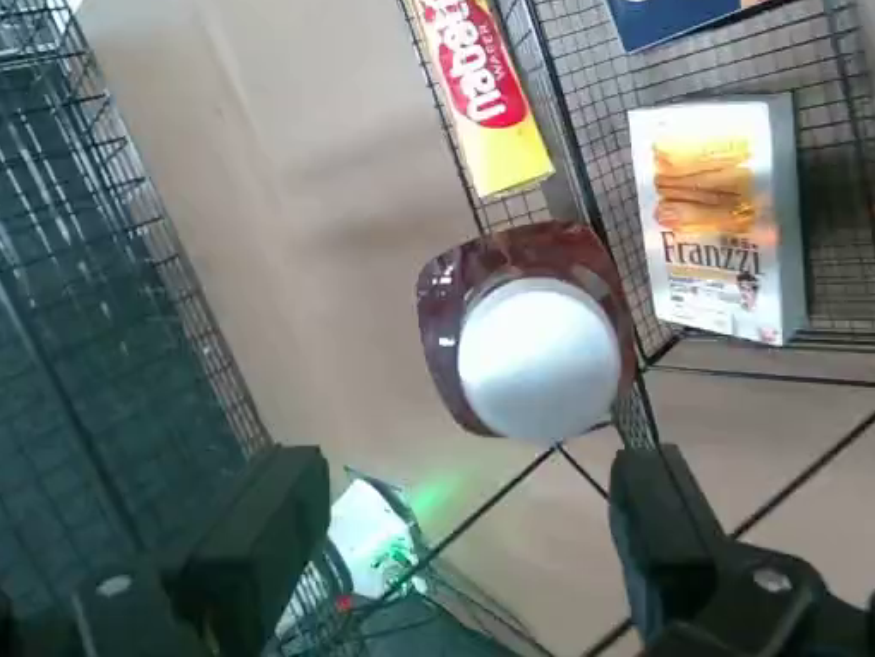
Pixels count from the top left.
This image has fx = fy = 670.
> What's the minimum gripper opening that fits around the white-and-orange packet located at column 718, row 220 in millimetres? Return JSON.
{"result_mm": 103}
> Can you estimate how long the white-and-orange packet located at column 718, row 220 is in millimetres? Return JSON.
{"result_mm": 161}
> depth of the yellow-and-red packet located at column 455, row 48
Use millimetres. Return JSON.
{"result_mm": 284}
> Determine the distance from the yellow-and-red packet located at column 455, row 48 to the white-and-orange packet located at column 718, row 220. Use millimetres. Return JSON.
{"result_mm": 220}
